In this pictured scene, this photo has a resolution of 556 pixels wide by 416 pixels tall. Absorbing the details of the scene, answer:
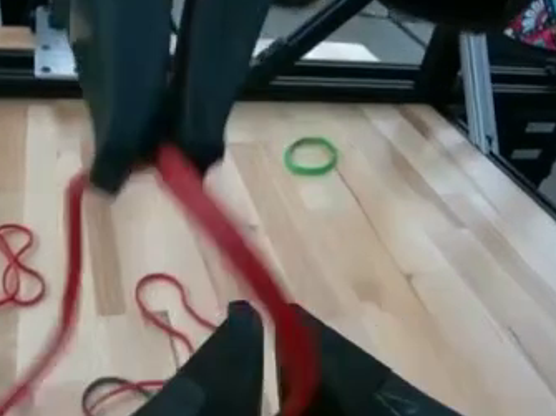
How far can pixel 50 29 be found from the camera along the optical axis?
0.569 metres

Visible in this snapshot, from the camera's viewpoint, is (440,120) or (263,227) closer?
(263,227)

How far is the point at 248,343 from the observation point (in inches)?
3.32

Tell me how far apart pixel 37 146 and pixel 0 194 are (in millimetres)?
71

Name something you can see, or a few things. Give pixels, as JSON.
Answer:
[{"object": "red rubber band", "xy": [213, 227]}]

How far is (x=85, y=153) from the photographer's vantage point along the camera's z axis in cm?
43.8

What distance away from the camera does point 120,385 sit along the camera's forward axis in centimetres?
27.5

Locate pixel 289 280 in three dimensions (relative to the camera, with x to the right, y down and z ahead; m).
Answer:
(0.007, 0.050, 0.368)

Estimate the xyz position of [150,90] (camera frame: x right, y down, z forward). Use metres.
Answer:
(-0.015, -0.014, 0.061)

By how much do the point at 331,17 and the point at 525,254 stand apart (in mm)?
289

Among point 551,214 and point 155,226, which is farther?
point 551,214

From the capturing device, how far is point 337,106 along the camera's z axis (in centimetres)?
60.9

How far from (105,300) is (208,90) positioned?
0.283m

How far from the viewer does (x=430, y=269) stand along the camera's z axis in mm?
412

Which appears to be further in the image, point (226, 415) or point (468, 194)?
point (468, 194)

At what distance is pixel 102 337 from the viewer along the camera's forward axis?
29.7 cm

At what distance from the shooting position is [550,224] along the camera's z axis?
1.639 ft

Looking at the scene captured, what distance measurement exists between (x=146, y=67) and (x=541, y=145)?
778 millimetres
